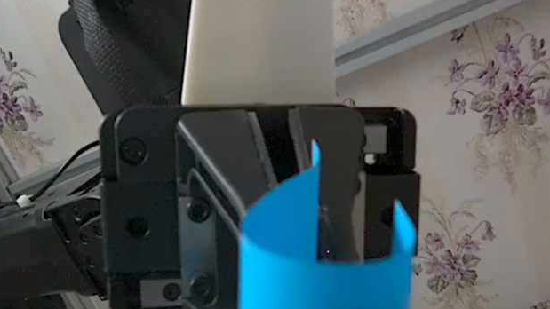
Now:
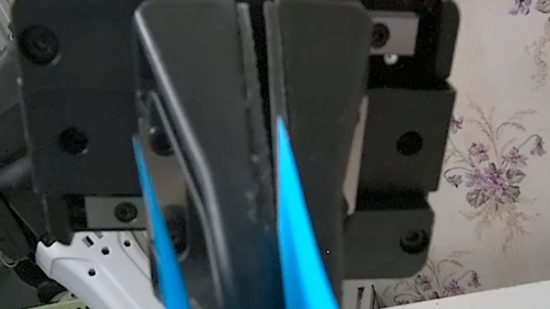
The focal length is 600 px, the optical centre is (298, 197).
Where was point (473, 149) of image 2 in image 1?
[429, 238]
